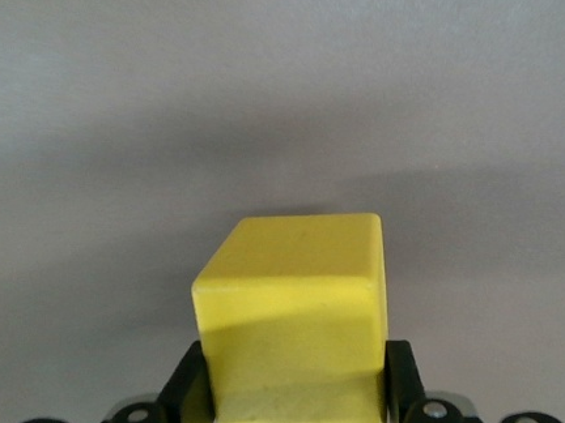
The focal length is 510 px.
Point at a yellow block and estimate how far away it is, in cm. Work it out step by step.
Pixel: (288, 295)
Edge pixels: (198, 324), (386, 324)
Apparent size = 386 - 198 = 188 px
Actual size ≈ 4.9 cm
Depth = focal length · actual size / apparent size = 510 · 4.9 / 188 = 13.3 cm
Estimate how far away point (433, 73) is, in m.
0.204
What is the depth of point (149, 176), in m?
0.220
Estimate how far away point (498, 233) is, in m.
0.221
